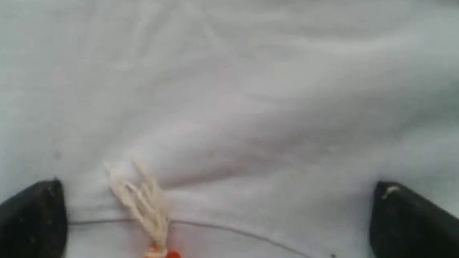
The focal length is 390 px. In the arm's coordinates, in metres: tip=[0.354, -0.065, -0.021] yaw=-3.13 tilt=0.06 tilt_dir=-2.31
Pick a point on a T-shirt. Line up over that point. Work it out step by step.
T-shirt: at (272, 89)
Where the gripper would land: (222, 210)
Gap right in the image ≈ 0.013 m
Gap up in the image ≈ 0.040 m
Image right, in the arm's axes = (cos(yaw), sin(yaw)) = (cos(-3.13), sin(-3.13)) = (-1.000, -0.012)
Image up, in the arm's axes = (-sin(yaw), cos(yaw)) = (0.012, -1.000)
Move = gap right * image right + gap up * image up = 0.013 * (-1.000, -0.012) + 0.040 * (0.012, -1.000) = (-0.013, -0.040) m
Goal = tip + move = (0.354, -0.065) + (-0.013, -0.040) = (0.341, -0.105) m
Length of the move = sqrt((-0.013)^2 + (-0.040)^2) = 0.042 m
Already lined up (within 0.02 m)? 0.042 >= 0.02, so no
